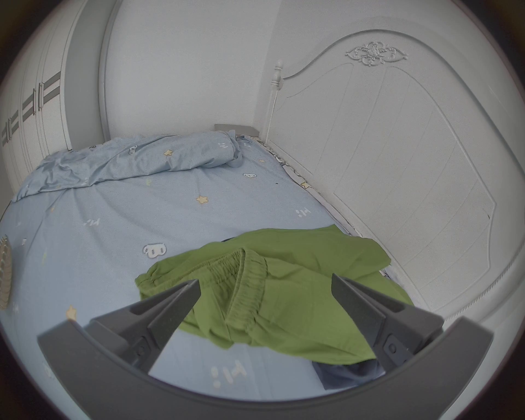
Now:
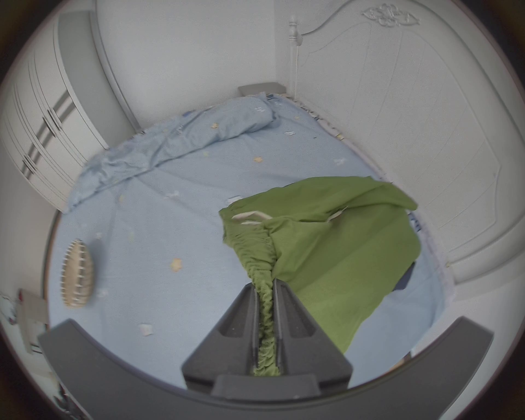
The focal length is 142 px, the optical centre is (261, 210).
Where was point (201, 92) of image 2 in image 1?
[178, 121]
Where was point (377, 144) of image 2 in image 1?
[346, 195]
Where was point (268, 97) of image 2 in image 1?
[239, 137]
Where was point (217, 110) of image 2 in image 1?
[178, 138]
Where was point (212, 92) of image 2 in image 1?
[188, 123]
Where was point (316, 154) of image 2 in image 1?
[275, 202]
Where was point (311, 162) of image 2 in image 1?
[267, 211]
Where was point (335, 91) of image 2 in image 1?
[305, 137]
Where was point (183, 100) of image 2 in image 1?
[158, 124]
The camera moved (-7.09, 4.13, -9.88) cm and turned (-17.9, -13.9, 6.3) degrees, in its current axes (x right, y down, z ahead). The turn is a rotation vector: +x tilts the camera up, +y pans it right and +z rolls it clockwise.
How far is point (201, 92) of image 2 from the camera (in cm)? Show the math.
Match in image 1: (178, 121)
Lens distortion: too large to triangulate
Depth by eye: about 107.7 cm
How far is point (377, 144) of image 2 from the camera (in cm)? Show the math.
Match in image 1: (346, 195)
Lens distortion: too large to triangulate
Depth by eye: about 41.6 cm
